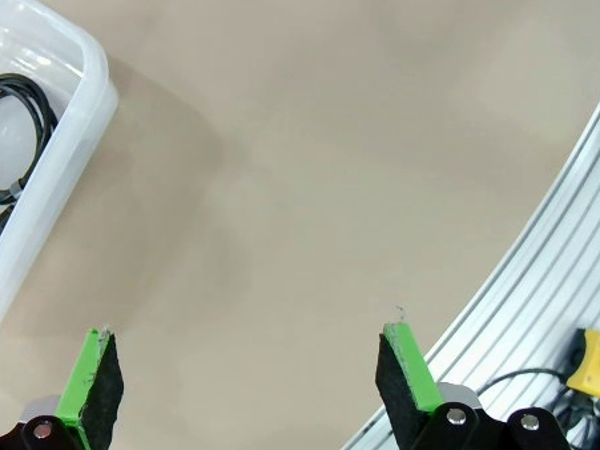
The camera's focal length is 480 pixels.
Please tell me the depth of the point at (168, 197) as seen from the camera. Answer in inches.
16 in.
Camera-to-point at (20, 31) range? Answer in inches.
14 in.
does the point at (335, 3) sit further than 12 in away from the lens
Yes.
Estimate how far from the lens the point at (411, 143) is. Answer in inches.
17 in.
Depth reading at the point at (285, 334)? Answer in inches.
17 in.
